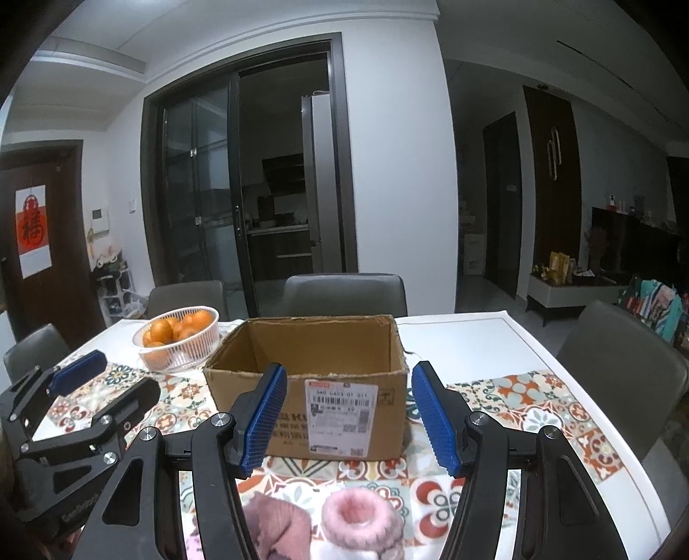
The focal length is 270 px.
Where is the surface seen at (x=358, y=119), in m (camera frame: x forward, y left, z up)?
(1.237, -0.061, 0.979)

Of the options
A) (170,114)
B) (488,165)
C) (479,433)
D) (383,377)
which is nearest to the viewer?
(479,433)

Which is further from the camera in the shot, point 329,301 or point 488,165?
point 488,165

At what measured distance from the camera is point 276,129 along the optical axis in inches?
118.93

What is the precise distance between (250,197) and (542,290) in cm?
373.1

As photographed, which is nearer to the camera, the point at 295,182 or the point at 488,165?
the point at 488,165

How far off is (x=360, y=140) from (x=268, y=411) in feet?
4.900

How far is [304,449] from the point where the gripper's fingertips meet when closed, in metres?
0.240

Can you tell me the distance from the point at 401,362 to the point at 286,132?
145.74 inches

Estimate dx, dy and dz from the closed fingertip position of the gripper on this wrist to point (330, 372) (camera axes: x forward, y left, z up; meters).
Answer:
(0.290, 0.029, -0.086)

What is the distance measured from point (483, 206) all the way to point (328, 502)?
376.9 centimetres

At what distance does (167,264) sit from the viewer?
1754 millimetres

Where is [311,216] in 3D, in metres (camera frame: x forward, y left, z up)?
(1.705, 0.245, 0.535)

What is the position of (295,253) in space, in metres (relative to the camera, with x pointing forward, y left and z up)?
(3.453, 0.694, 0.574)

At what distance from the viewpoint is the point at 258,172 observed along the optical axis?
10.741 ft

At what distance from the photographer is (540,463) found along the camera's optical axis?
0.172 ft

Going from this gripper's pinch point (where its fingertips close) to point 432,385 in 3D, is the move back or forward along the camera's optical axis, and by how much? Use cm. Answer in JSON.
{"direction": "back", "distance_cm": 3.1}

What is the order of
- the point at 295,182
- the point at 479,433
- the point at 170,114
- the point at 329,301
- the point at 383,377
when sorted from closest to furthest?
the point at 479,433 → the point at 383,377 → the point at 329,301 → the point at 170,114 → the point at 295,182

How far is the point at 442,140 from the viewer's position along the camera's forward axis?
4.040ft

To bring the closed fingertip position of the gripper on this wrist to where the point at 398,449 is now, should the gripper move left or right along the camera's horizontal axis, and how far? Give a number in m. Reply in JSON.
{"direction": "right", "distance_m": 0.063}

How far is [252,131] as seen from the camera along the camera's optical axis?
9.955ft

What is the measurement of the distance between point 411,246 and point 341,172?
0.575 metres

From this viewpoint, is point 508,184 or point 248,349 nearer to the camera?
point 248,349

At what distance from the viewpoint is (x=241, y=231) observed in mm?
1593

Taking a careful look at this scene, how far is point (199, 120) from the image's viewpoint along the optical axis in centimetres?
135.6

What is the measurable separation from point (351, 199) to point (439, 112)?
744 mm

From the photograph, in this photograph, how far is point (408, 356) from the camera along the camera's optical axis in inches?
21.40
